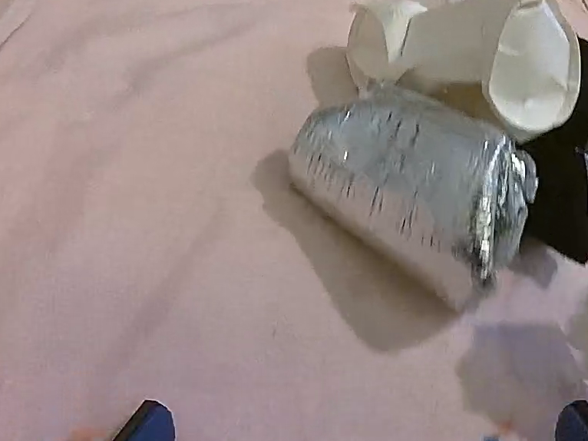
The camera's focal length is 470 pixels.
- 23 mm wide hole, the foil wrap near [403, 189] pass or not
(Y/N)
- N
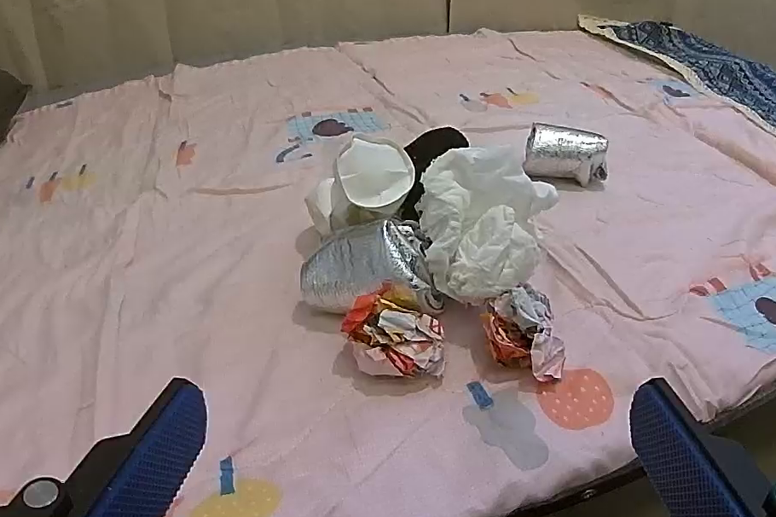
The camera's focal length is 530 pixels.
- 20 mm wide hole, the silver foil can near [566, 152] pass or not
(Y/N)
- N
